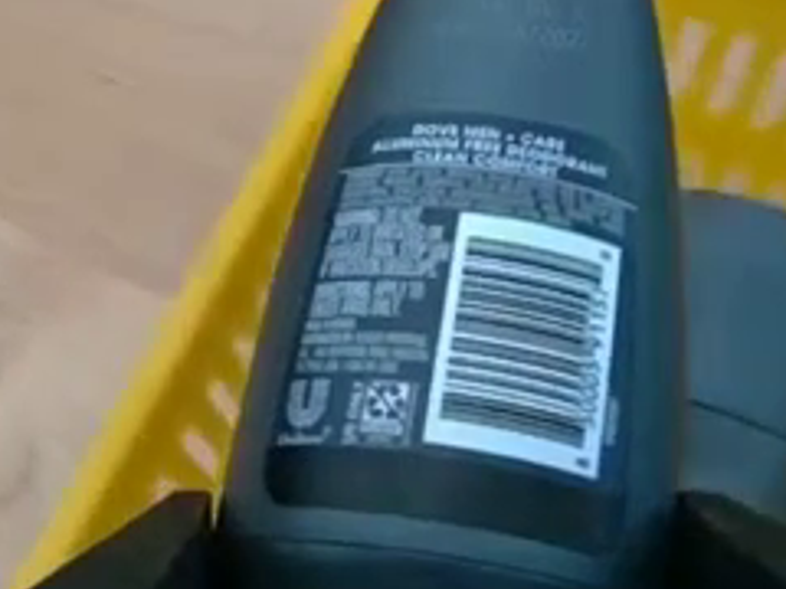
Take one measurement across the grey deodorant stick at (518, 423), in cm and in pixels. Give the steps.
Actual span ≈ 4.2 cm
Opposite edges: (246, 400), (680, 437)
Apparent span = √((680 - 246)² + (437 - 400)²) = 436 px
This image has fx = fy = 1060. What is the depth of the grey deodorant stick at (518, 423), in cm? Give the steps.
Depth = focal length · actual span / apparent span = 1060 · 4.2 / 436 = 10.2 cm
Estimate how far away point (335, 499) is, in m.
0.09
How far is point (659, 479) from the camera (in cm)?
9.9
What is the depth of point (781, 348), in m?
0.13
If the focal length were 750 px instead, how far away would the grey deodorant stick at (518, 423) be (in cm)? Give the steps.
Depth = focal length · actual span / apparent span = 750 · 4.2 / 436 = 7.2 cm
